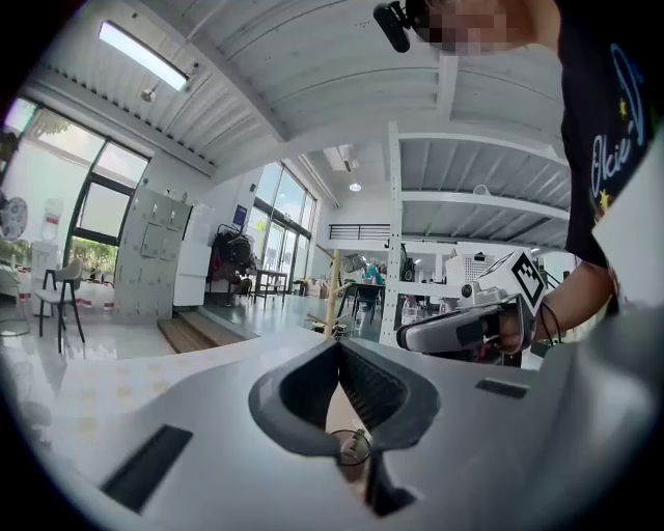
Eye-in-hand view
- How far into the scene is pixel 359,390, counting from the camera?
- about 0.08 metres
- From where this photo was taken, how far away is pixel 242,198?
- about 3.22 metres
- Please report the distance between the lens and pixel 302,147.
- about 1.79 metres
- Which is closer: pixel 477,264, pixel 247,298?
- pixel 477,264
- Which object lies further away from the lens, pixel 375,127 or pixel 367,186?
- pixel 367,186
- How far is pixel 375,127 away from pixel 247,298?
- about 3.97 metres
